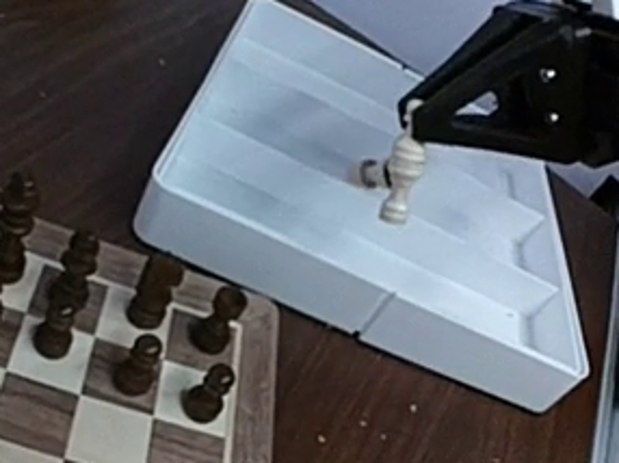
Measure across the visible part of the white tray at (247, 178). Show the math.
True span ~ 26.9 cm
Edges: (189, 111), (575, 304)
Span in pixels = sqrt((575 - 189)**2 + (304 - 111)**2) = 432 px
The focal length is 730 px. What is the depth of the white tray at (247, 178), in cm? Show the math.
Depth = focal length * true span / span in pixels = 730 * 26.9 / 432 = 45.5 cm
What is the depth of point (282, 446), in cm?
33.0
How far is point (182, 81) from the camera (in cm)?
49.4
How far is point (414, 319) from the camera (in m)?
0.385
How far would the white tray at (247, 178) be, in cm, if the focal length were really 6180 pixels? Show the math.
Depth = focal length * true span / span in pixels = 6180 * 26.9 / 432 = 384.8 cm
